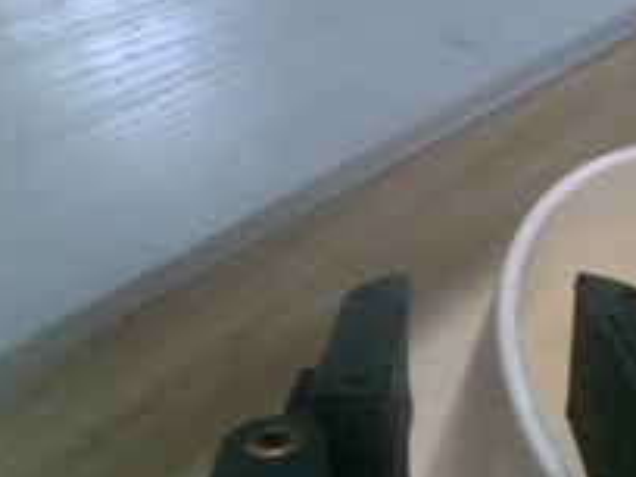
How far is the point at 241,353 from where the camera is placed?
7.25 inches

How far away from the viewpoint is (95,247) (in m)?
0.189

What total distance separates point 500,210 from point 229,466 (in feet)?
0.557

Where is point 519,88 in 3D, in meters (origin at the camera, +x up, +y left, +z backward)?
(0.056, -0.075, -0.249)

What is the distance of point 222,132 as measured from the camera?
217 millimetres

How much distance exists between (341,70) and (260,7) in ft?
0.144

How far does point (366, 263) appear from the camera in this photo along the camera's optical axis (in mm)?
203

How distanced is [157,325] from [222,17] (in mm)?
121

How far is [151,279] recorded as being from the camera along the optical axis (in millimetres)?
187

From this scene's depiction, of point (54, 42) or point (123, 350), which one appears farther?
point (54, 42)

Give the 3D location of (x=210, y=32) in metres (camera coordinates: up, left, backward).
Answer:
(0.071, 0.036, -0.249)

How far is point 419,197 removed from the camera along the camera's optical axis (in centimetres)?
22.0

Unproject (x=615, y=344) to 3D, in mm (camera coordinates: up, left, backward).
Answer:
(-13, -37, -79)

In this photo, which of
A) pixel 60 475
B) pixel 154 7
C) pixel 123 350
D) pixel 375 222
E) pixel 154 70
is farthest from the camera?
pixel 154 7

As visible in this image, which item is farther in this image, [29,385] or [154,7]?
[154,7]

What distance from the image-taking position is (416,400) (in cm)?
17.4

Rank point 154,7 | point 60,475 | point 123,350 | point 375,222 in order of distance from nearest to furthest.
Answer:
point 60,475, point 123,350, point 375,222, point 154,7

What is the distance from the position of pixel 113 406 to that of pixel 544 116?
0.580ft

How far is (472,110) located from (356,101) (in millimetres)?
43

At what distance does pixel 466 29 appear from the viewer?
0.839ft

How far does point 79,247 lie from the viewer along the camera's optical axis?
18.9 centimetres

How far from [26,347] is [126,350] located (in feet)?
0.076

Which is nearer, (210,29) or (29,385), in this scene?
(29,385)
